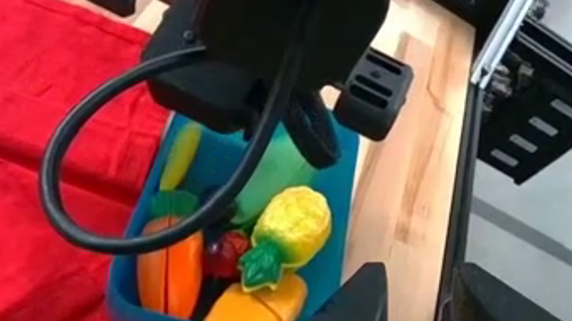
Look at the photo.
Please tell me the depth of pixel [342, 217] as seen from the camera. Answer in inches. 14.4 inches or so.
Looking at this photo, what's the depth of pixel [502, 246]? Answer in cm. Roughly 172.4 centimeters from the viewpoint.
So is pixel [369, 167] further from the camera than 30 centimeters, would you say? yes
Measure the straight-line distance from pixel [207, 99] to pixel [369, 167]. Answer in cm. Straight line: 26.5 centimeters.
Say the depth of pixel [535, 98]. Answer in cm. Around 71.1 centimeters.
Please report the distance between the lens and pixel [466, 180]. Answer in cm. Estimated at 52.2 centimeters.
